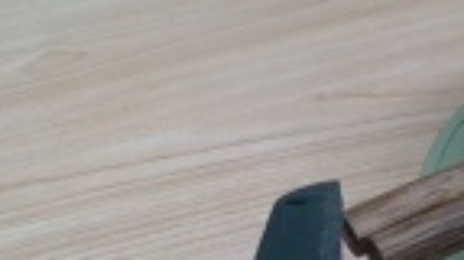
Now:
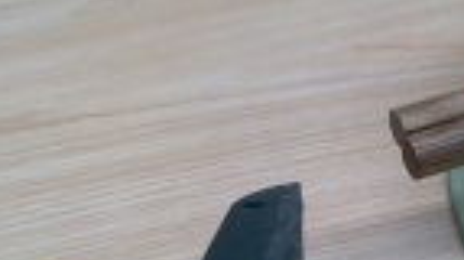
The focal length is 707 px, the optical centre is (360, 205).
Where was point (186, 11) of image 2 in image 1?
[140, 64]
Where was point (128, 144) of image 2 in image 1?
[74, 211]
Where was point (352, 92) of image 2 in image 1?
[313, 146]
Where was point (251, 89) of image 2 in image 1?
[206, 146]
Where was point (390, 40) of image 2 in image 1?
[353, 88]
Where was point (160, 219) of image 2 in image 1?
out of view
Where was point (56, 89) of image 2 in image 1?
[0, 153]
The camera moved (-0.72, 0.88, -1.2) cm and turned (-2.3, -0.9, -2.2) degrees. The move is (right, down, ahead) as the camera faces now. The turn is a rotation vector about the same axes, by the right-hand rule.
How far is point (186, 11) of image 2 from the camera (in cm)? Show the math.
Match in image 1: (140, 64)
Lens distortion: small
Corrected for the turn = (140, 64) rotated by (2.3, 0.9, 2.2) degrees = (156, 27)
Disparity in x = 156 − 186 = -30 px
Pixels from centre = 156 − 360 = -204 px
Depth = (focal length × move right − pixels from centre × move ahead) ÷ disparity = (707 × (-0.72) − (-204) × (-1.2)) ÷ (-30) = (-509.04 − 244.8) ÷ (-30) = -753.84 ÷ (-30) = 25.1 cm
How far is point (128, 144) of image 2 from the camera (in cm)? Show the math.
Match in image 1: (74, 211)
Lens distortion: small
Corrected for the turn = (74, 211) rotated by (2.3, 0.9, 2.2) degrees = (87, 172)
Disparity in x = 87 − 128 = -41 px
Pixels from centre = 87 − 360 = -273 px
Depth = (focal length × move right − pixels from centre × move ahead) ÷ disparity = (707 × (-0.72) − (-273) × (-1.2)) ÷ (-41) = (-509.04 − 327.6) ÷ (-41) = -836.64 ÷ (-41) = 20.4 cm
